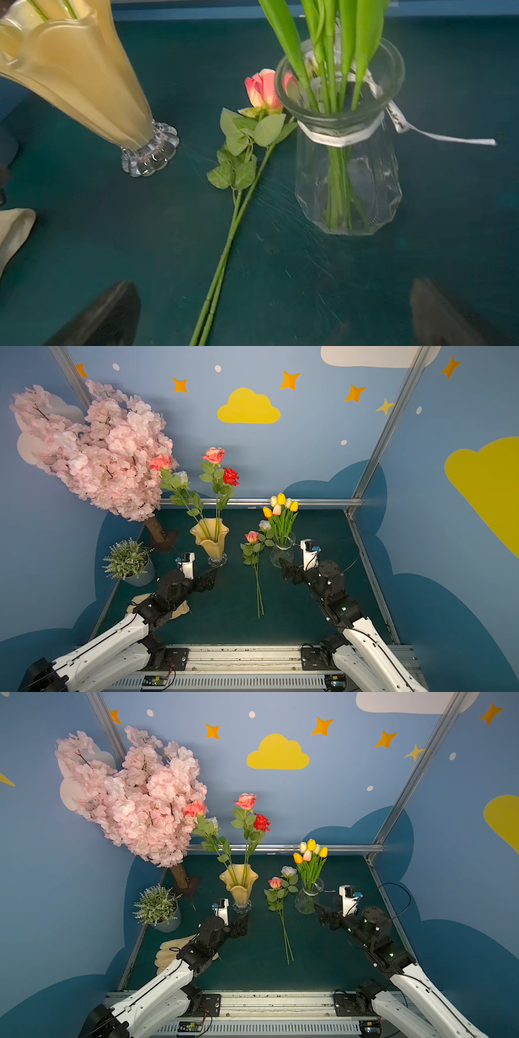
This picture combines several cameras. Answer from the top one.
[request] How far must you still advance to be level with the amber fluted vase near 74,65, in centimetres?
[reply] 24 centimetres forward.
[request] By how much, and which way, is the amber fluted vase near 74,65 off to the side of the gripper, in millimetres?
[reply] Should be 203 millimetres left.
